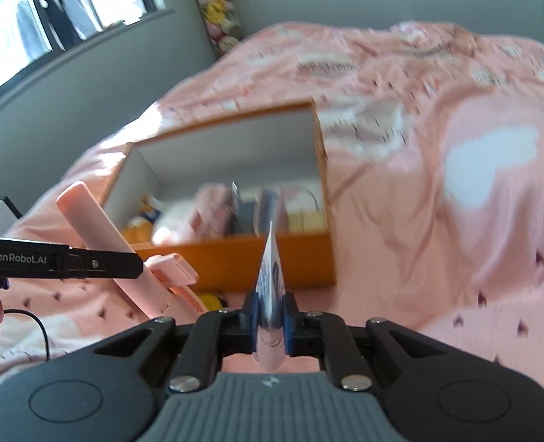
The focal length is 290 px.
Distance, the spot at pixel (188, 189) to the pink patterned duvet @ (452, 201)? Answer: 16.1 inches.
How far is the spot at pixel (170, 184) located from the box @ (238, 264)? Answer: 11.3 inches.
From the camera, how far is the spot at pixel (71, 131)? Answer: 50.4 inches.
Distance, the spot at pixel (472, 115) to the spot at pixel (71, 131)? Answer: 67.5 inches.
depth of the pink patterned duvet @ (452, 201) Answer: 11.6 inches.
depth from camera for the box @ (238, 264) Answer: 11.8 inches.
